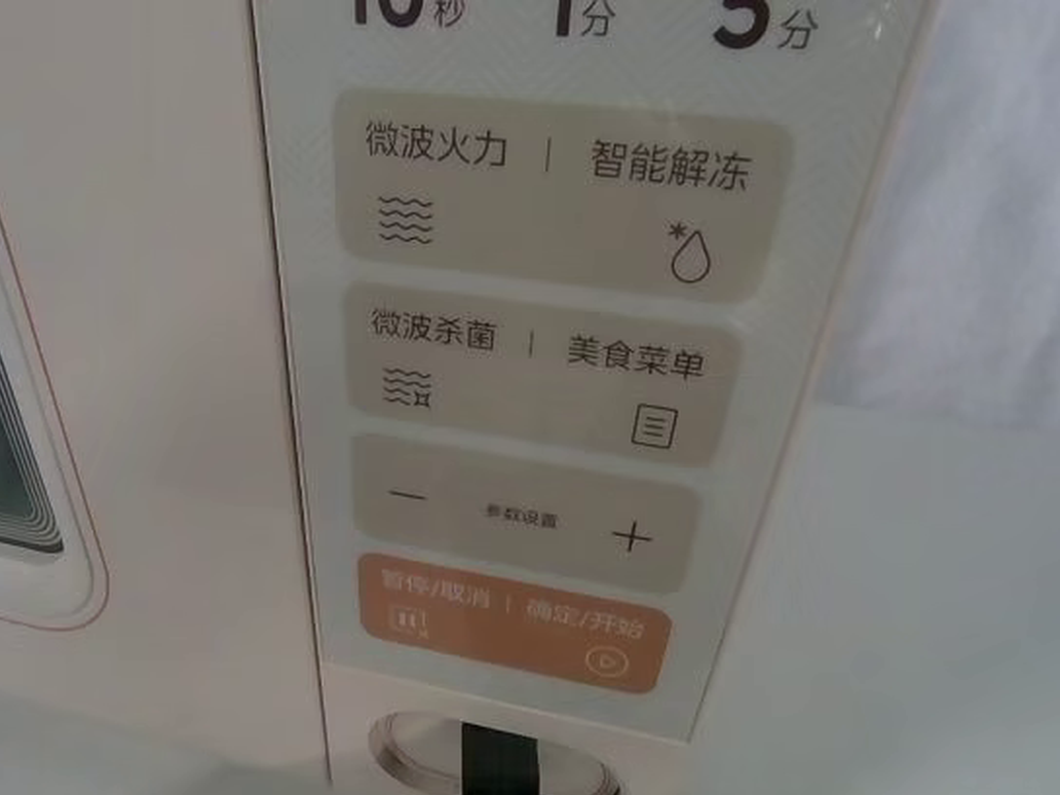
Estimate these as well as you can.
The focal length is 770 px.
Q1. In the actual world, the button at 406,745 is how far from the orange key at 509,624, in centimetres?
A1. 5 centimetres

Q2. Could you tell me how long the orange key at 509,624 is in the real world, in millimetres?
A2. 59 millimetres

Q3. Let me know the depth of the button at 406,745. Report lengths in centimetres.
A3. 18 centimetres

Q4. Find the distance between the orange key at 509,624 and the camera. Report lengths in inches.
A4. 6 inches

